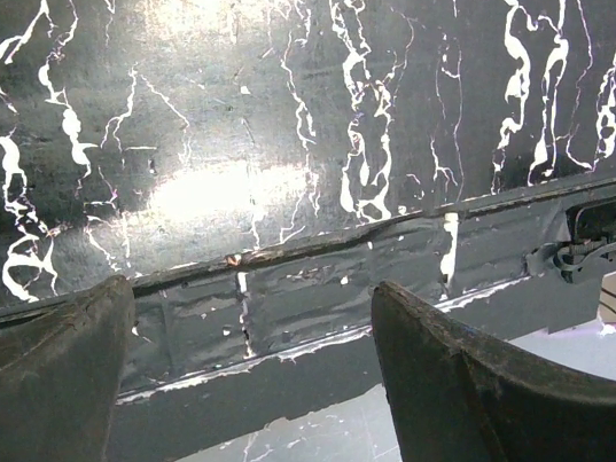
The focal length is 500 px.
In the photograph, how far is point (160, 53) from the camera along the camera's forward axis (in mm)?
258

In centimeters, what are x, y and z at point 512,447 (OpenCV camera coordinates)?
(2.9, 3.1, 7.3)

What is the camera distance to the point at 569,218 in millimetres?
444

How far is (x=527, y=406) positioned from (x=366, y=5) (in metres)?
0.289

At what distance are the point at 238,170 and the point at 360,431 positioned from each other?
23.1cm

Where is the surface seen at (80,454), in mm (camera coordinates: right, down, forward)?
(-50, 50, 105)

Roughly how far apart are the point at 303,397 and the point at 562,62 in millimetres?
320

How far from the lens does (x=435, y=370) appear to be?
102mm

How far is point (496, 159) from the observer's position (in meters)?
0.389

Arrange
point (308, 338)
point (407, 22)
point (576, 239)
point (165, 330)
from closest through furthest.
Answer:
point (165, 330) → point (407, 22) → point (308, 338) → point (576, 239)

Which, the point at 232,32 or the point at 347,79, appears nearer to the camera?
the point at 232,32

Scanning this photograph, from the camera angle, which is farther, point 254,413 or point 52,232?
point 254,413

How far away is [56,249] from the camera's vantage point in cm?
25.6

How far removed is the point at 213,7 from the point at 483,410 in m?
0.251

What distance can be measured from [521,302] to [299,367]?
21.0cm

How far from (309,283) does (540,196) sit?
0.215 metres

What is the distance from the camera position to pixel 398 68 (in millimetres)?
330

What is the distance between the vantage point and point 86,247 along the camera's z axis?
0.263 meters

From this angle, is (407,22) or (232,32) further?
(407,22)

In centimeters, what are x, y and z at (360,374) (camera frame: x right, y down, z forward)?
(3.9, 10.7, 37.6)

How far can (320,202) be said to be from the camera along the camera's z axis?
1.070ft

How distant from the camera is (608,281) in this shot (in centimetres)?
49.2

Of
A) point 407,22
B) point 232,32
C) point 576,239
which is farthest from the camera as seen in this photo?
point 576,239
